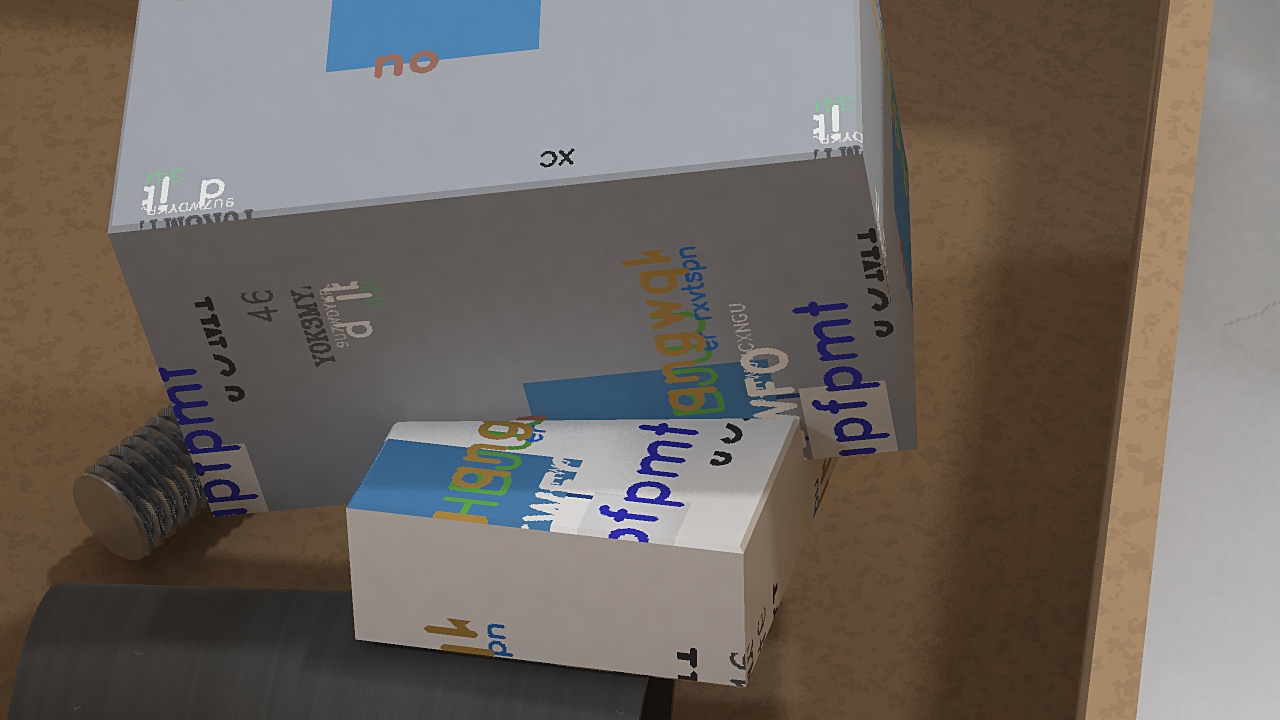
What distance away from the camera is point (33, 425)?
846mm

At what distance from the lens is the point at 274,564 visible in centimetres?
82.3

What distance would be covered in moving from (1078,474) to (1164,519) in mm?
18

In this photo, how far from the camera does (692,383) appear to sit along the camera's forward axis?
722 mm

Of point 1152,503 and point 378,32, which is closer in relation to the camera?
point 1152,503

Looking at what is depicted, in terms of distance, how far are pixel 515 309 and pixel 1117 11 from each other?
0.849 feet

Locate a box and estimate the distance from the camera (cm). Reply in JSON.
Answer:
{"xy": [510, 224], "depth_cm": 69.5}

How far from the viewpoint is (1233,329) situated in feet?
2.856

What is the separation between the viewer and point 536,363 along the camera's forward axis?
719mm

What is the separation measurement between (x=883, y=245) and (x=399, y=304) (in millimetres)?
79

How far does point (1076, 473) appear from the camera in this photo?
0.840 metres

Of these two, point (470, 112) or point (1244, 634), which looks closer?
point (470, 112)

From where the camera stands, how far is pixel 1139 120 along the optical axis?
906 mm

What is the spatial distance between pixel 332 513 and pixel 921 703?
0.389 feet

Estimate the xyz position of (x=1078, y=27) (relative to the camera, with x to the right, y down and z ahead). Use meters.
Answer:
(0.092, -0.070, 0.925)

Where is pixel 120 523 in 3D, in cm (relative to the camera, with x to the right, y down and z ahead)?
(-9.6, 3.0, 80.7)

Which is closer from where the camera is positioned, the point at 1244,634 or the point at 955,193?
the point at 1244,634

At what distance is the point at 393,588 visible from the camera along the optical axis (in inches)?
28.16
